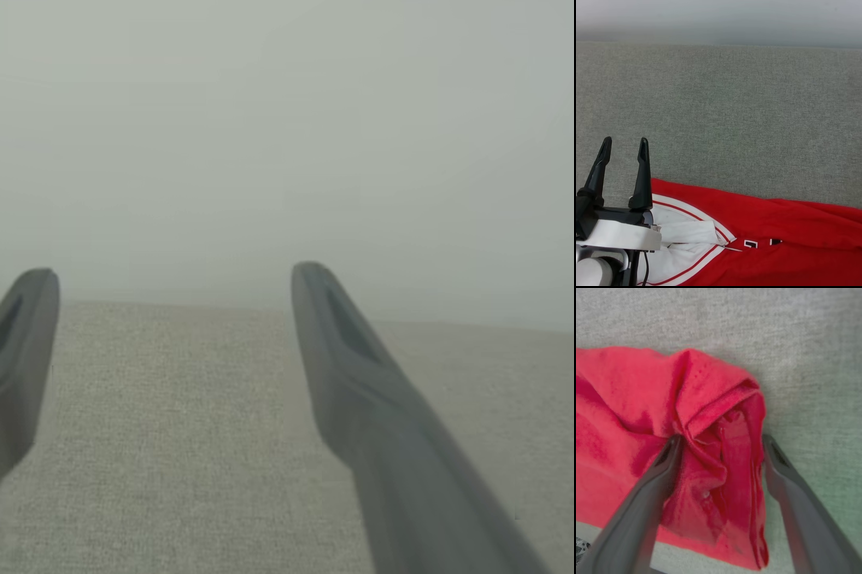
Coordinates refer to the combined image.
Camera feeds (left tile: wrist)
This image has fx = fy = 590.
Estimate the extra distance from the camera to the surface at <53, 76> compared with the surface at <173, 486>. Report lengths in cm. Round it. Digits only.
20

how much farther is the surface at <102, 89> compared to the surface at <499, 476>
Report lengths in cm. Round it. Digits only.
17

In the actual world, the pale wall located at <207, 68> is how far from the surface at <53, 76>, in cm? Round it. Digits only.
14

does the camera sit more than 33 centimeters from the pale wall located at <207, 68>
yes

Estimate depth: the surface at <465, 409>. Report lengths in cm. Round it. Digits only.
38

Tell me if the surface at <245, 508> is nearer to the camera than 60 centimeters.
yes

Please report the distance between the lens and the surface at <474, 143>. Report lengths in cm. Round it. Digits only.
60

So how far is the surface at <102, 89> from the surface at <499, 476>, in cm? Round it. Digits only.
43

